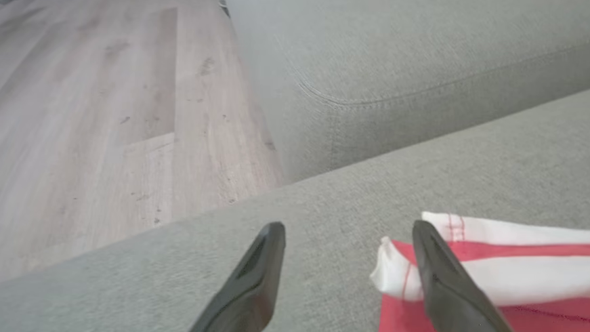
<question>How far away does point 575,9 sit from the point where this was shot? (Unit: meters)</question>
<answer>Around 0.352 meters.</answer>
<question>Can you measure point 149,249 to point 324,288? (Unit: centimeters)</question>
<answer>The distance is about 10.9 centimeters.</answer>
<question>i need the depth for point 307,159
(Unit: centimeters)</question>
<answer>It's roughly 37.0 centimeters from the lens.</answer>
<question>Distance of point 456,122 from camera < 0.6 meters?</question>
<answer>yes</answer>
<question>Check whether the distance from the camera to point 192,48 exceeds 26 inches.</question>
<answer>yes</answer>
